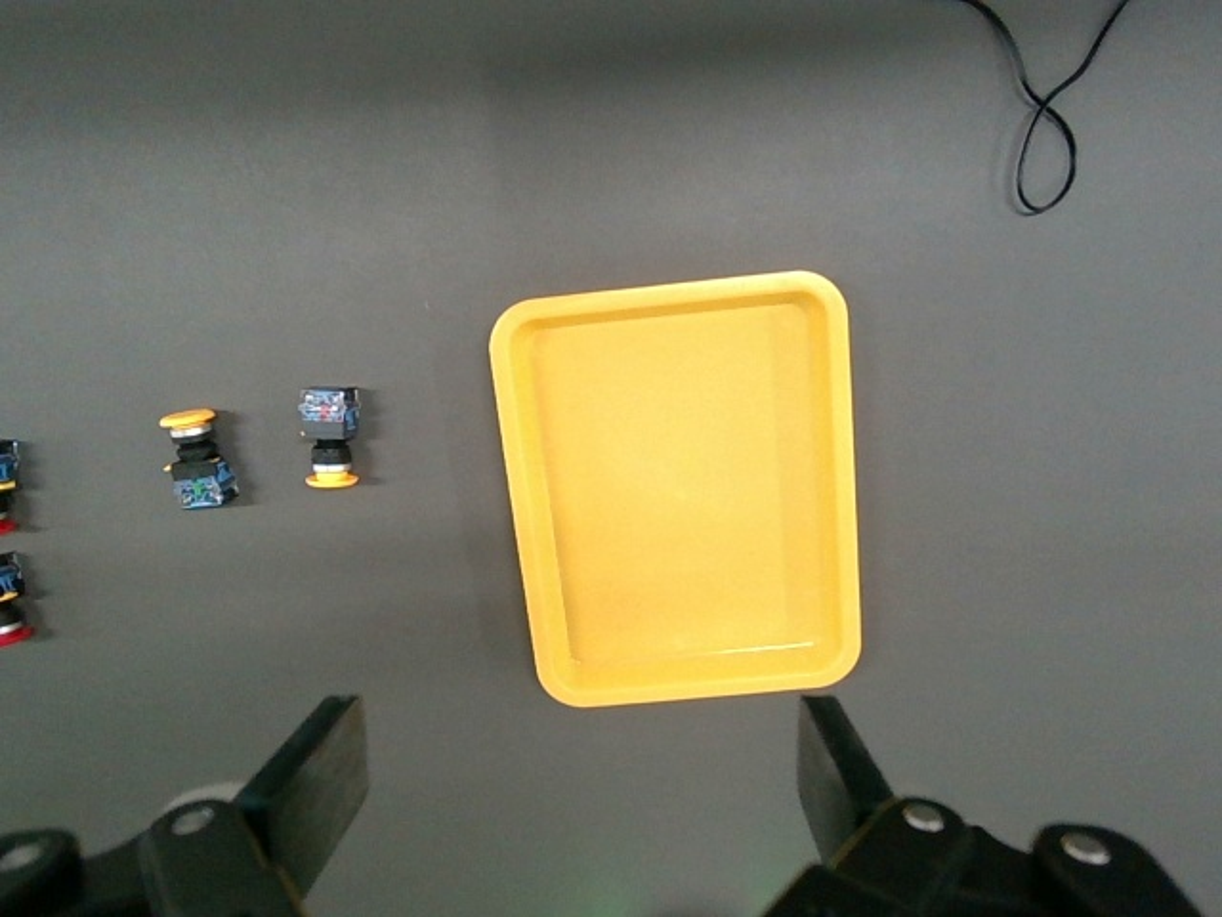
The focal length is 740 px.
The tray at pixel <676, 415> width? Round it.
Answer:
Maybe 10 inches.
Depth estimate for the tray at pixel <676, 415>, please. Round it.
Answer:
The depth is 23 inches.
